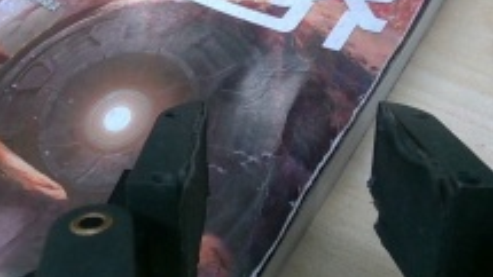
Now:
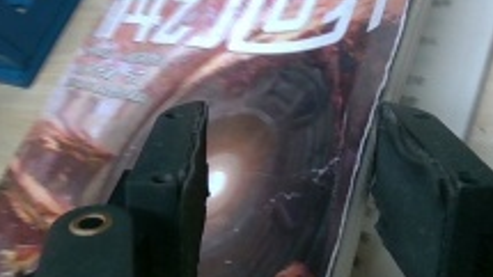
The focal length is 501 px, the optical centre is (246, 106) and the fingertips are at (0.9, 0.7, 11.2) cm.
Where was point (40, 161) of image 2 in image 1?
out of view
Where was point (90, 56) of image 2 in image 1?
out of view
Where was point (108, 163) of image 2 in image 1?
out of view
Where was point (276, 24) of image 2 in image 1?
out of view
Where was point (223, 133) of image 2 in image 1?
[138, 71]
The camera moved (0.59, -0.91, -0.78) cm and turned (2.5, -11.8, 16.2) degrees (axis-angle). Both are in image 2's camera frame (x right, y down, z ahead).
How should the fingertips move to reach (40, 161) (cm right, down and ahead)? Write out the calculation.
Same point in image 1: out of view, so can't triangulate
Estimated depth ≈ 21.1 cm
Right of the camera = (x − centre x) × depth ÷ focal length = (40 − 246) × 21.1 ÷ 501 = -8.7 cm
Down from the camera = (y − centre y) × depth ÷ focal length = (161 − 106) × 21.1 ÷ 501 = 2.3 cm
Offset = (right, down, depth) − fingertips = (-8.7, 2.3, 21.1) − (0.9, 0.7, 11.2) = (-9.6, 1.6, 9.9) cm
Between the fingers? no
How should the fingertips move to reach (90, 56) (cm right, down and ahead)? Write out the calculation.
Same point in image 1: out of view, so can't triangulate
Estimated depth ≈ 23.5 cm
Right of the camera = (x − centre x) × depth ÷ focal length = (90 − 246) × 23.5 ÷ 501 = -7.3 cm
Down from the camera = (y − centre y) × depth ÷ focal length = (56 − 106) × 23.5 ÷ 501 = -2.3 cm
Offset = (right, down, depth) − fingertips = (-7.3, -2.3, 23.5) − (0.9, 0.7, 11.2) = (-8.2, -3.0, 12.3) cm
Between the fingers? no
